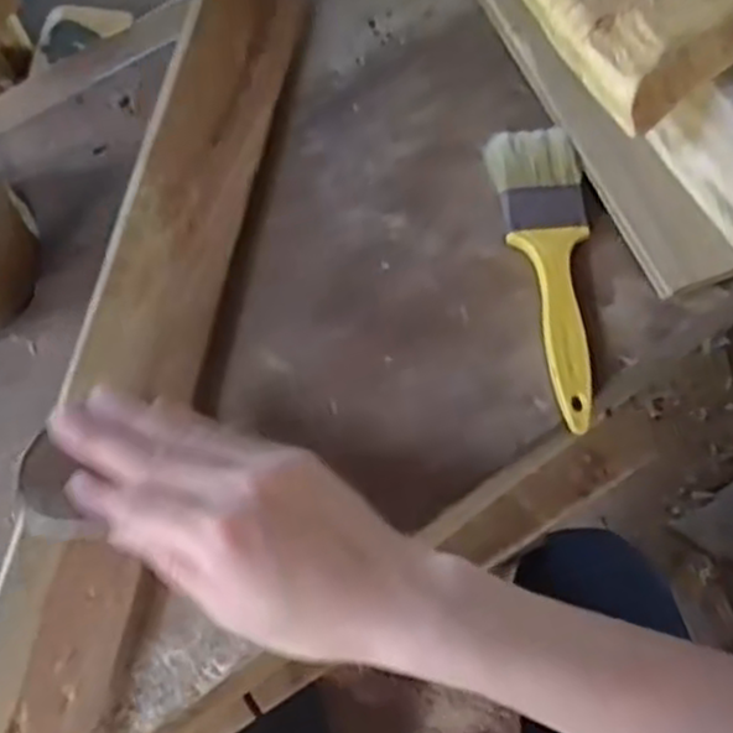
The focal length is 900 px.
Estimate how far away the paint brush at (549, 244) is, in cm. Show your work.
Edge pixels: (501, 132), (588, 431)
True size across the line of sight: about 17.1 cm
Size in pixels = sqrt((588 - 501)^2 + (431 - 132)^2) = 311 px
Depth = focal length * true size / size in pixels = 900 * 17.1 / 311 = 49.5 cm
